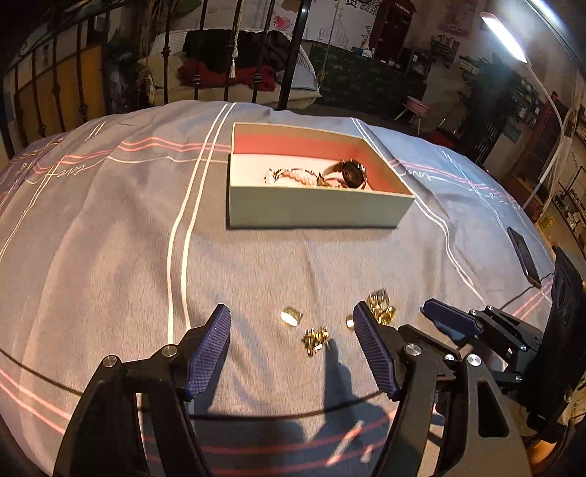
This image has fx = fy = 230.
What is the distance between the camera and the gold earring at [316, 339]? roughly 15 centimeters
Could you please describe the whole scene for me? A robot gripper reaches over a bed with a grey cover, where a few small gold-coloured pieces lie. Beyond them is an open box holding some accessories, and a dark phone-like object rests off to the right. A metal bed frame, a bright lamp and a cluttered room can be seen in the background.
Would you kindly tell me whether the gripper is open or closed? It is open.
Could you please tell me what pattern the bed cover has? It has white and reddish stripes running across a grey background.
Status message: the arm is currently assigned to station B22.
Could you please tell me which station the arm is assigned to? The arm is assigned to station B22.
